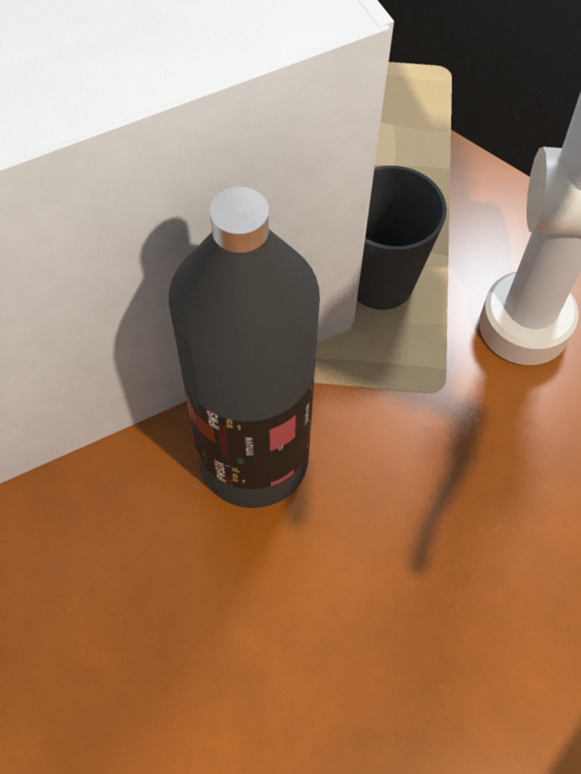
### Depth to the bottle @ (x=247, y=352), please. Report lengths in millimetres. Digits only.
526

### I'd like the distance from the camera to the spot at (x=63, y=105). Report lengths in millimetres. Digits only.
498

### Which object, the spot at (x=535, y=213) or the cup @ (x=398, y=224), has more distance to the camera?
cup @ (x=398, y=224)

### What's the camera's distance to the spot at (x=274, y=438) in millimetres? Digits only.
628

### Of the two, the spot at (x=525, y=614) and the spot at (x=99, y=17), which one is farther back?
spot at (x=525, y=614)

### Compute the depth of the spot at (x=512, y=283) in camera coordinates. Report lengths in millimetres. Digits only.
763

### What depth would a depth sensor at the camera report for the spot at (x=178, y=376) in millimetres? Digits only.
737

### In three-dimensional space, how far apart are the cup @ (x=398, y=224) and the bottle @ (x=247, y=352) in millimetres? Digits only.
327

